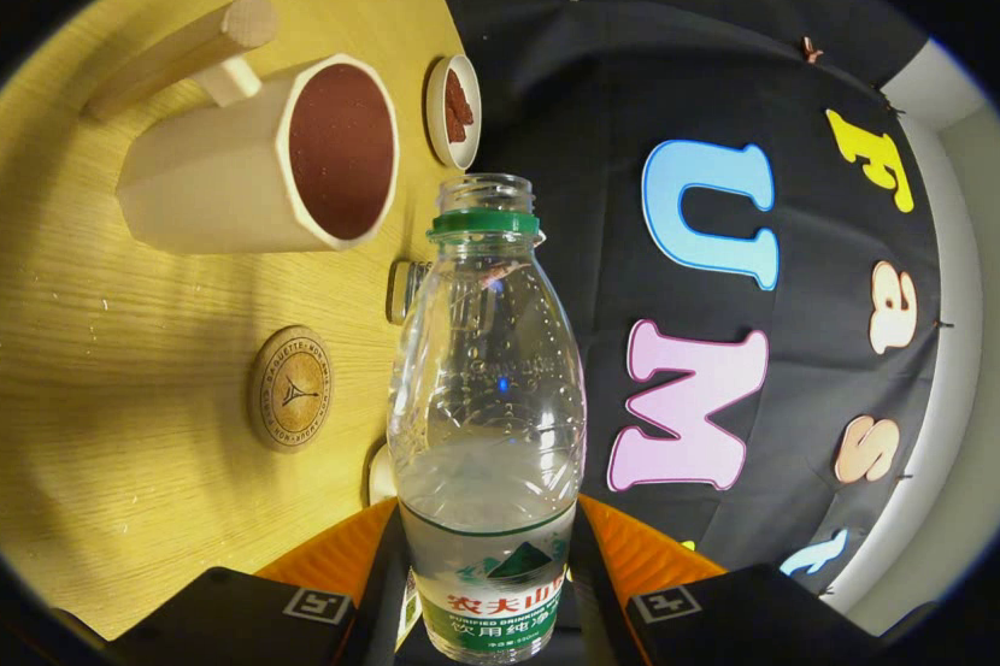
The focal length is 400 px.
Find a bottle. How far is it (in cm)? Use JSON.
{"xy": [486, 424], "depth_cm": 9.8}
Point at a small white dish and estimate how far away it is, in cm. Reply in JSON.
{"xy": [459, 63], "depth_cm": 46.3}
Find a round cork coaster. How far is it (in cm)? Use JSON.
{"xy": [293, 366], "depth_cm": 23.8}
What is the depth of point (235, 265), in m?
0.190
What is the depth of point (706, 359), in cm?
63.7
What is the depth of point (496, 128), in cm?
69.1
